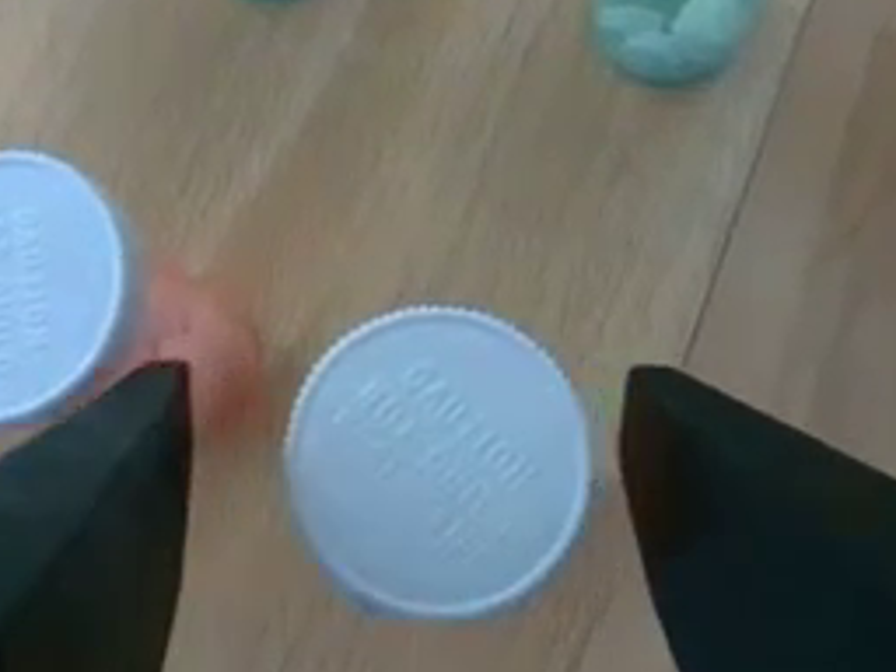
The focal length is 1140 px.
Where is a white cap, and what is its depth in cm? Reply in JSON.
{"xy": [439, 435], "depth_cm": 9.6}
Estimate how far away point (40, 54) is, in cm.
18.1
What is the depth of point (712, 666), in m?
0.088
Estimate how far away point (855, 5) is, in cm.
30.5
